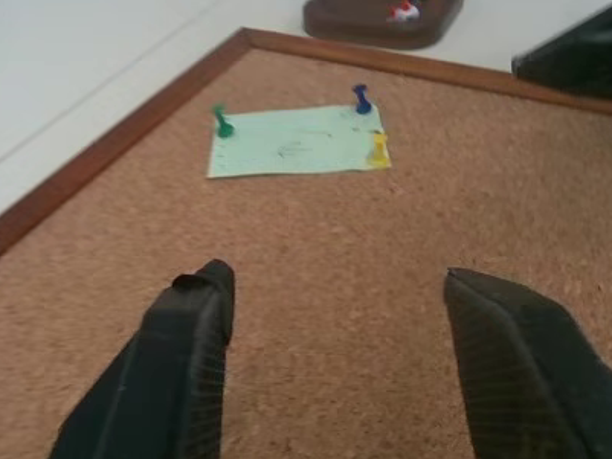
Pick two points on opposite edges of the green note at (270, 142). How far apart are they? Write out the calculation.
Physical span ≈ 7.1 cm
Endpoints: (212, 147), (373, 136)
Apparent span = √((373 - 212)² + (147 - 136)²) = 161 px
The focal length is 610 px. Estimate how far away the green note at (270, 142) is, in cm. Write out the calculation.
Distance = focal length × physical span / apparent span = 610 × 7.1 / 161 = 26.9 cm
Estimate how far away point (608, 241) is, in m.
0.20
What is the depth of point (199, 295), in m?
0.09
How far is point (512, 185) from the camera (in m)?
0.23
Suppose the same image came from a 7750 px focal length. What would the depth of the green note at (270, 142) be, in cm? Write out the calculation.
Distance = focal length × physical span / apparent span = 7750 × 7.1 / 161 = 341.8 cm
